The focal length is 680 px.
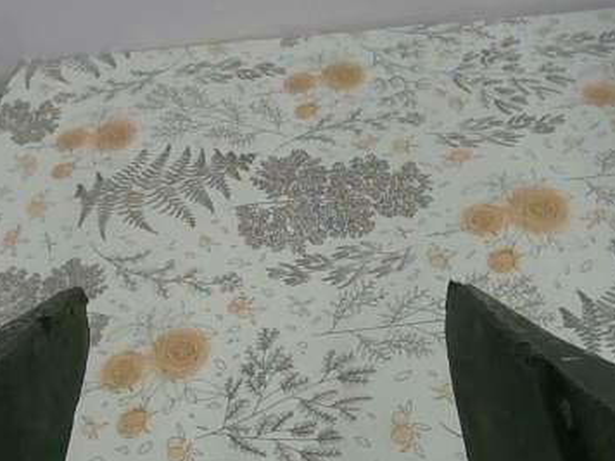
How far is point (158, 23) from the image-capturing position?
0.66 meters

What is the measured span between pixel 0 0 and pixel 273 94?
0.28m

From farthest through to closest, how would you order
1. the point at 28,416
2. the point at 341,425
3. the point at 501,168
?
the point at 501,168 > the point at 341,425 > the point at 28,416

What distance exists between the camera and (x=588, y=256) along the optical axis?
18.80 inches

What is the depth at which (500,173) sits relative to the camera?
532 mm

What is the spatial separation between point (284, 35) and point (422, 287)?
322 mm

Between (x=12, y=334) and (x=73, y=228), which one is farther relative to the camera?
(x=73, y=228)

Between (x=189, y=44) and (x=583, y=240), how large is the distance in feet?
1.37

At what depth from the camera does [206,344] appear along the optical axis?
46.2 centimetres

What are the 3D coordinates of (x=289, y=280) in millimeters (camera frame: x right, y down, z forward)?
(-14, 36, 489)

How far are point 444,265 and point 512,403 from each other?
0.38 meters

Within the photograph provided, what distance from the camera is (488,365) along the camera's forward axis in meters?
0.12

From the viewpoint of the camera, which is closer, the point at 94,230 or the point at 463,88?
the point at 94,230

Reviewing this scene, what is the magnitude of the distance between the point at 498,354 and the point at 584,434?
0.03 metres

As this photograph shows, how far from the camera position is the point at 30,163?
0.59 metres

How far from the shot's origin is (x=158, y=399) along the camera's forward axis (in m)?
0.44

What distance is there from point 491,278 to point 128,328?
256 millimetres

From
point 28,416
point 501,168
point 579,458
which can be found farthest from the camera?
point 501,168

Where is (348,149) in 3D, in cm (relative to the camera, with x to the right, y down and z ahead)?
(3.3, -6.7, 56.4)

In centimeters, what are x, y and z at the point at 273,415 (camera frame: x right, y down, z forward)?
(-2.2, 11.6, 42.7)

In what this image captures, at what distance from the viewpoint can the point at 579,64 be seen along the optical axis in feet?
1.97

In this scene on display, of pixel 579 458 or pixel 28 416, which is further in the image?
pixel 28 416

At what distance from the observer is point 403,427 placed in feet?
1.36
